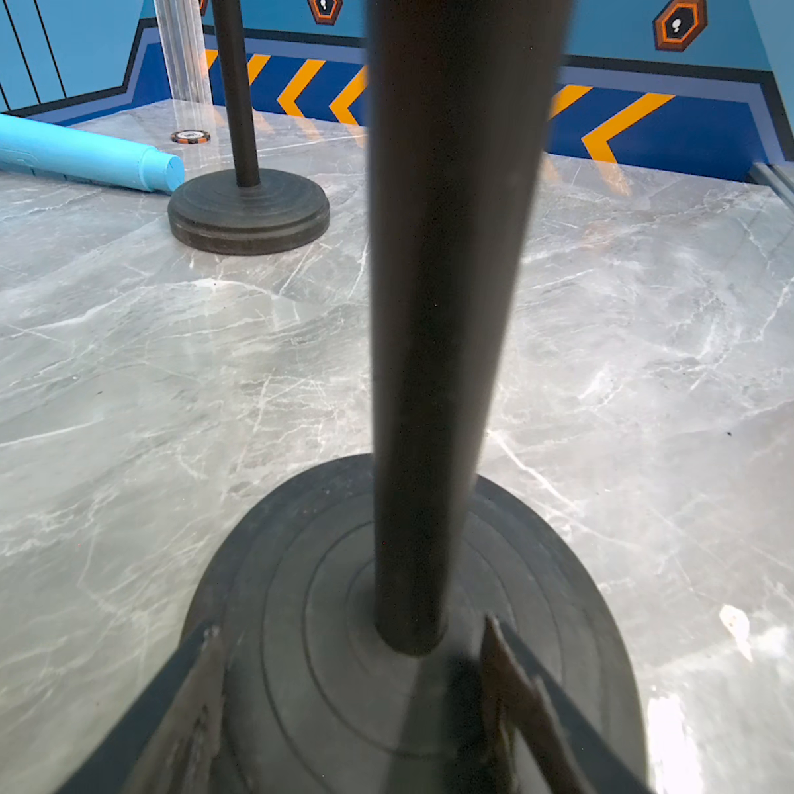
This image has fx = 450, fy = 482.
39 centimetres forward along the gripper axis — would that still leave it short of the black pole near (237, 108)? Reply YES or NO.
NO
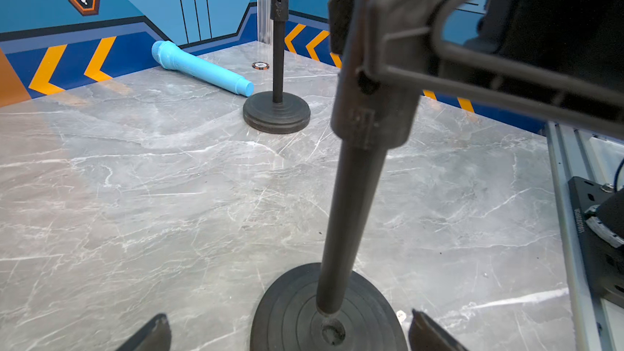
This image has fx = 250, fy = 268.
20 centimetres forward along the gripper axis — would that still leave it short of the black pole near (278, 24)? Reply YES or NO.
YES
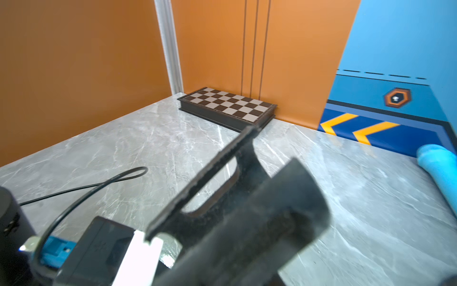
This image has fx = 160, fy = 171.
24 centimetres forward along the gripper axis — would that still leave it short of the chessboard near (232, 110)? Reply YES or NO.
YES
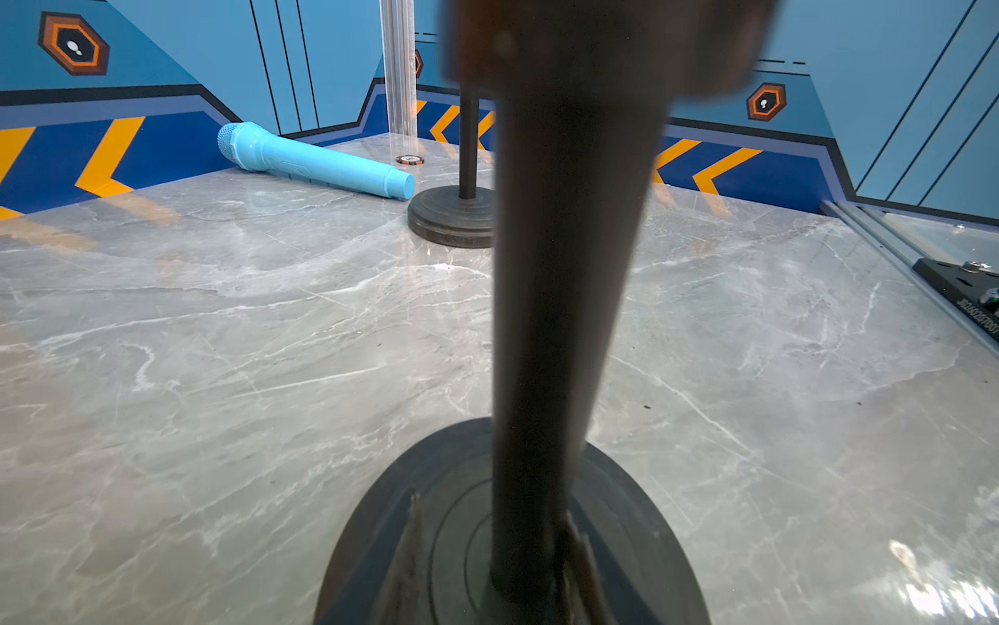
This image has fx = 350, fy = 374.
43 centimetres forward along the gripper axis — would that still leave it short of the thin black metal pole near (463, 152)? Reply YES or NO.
NO
